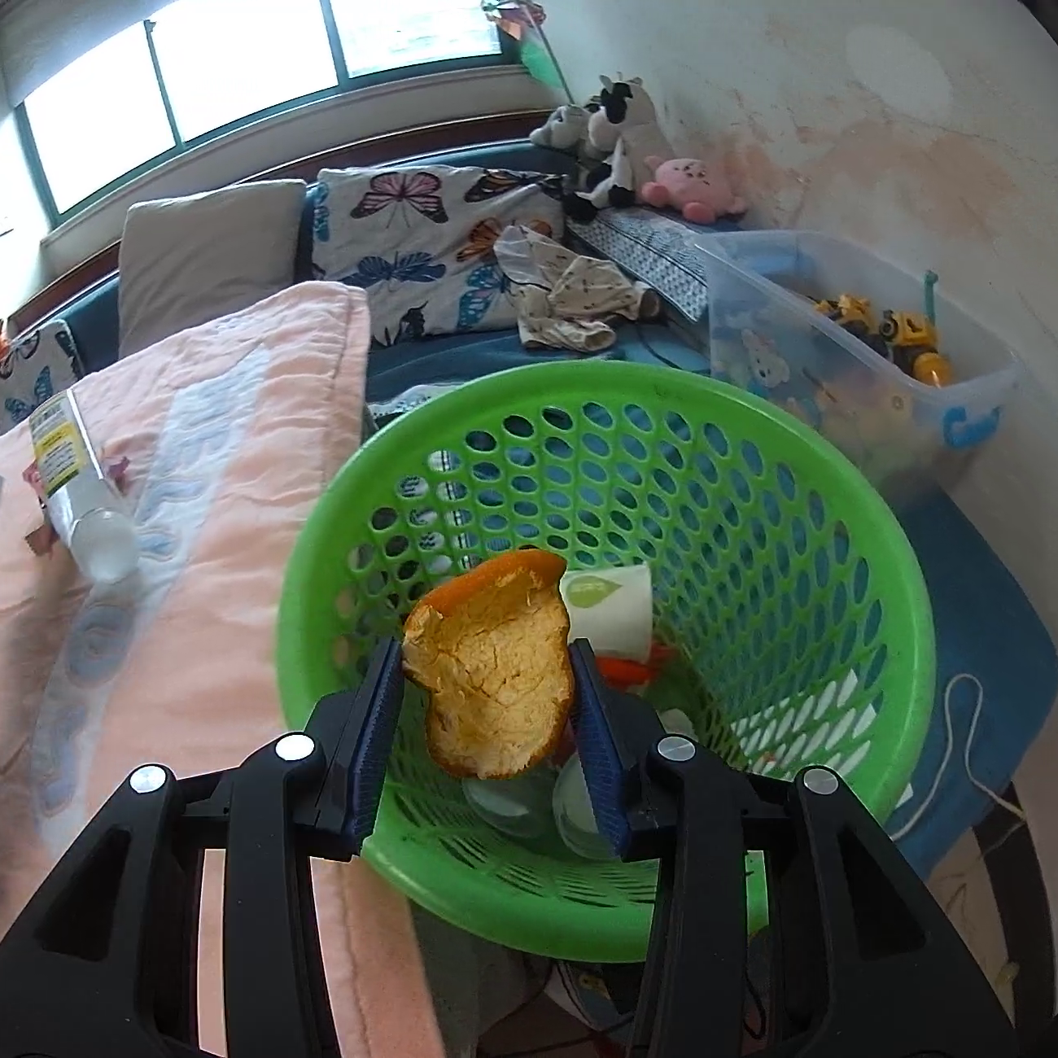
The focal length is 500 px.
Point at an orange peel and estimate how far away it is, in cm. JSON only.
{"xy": [494, 684], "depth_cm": 10.5}
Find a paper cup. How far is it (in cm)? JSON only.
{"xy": [606, 602], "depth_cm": 30.3}
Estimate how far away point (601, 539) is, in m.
0.338
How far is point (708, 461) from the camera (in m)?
0.266
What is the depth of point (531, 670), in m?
0.107
